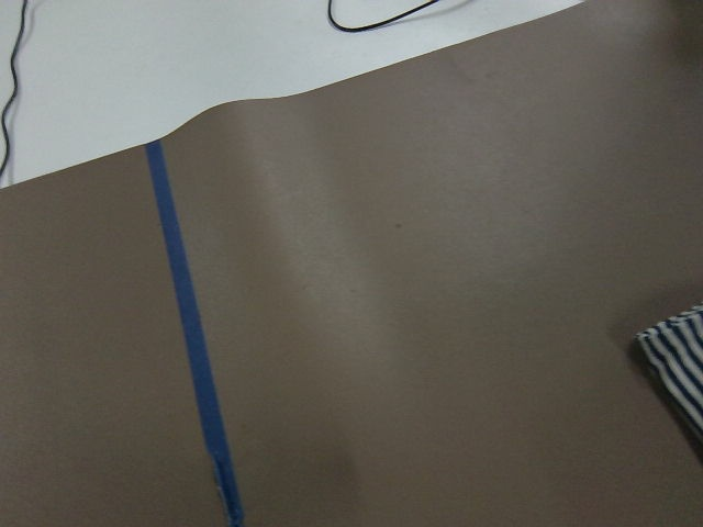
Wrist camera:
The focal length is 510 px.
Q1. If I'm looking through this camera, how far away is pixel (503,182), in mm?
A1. That's 292 mm.

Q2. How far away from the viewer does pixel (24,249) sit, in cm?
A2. Its depth is about 29.5 cm.

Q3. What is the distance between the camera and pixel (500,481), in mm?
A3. About 224 mm from the camera.

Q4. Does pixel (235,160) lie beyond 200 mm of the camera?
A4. Yep

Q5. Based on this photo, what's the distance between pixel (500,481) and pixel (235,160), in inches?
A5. Close to 8.9 in.

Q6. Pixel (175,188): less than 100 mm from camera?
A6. Nope

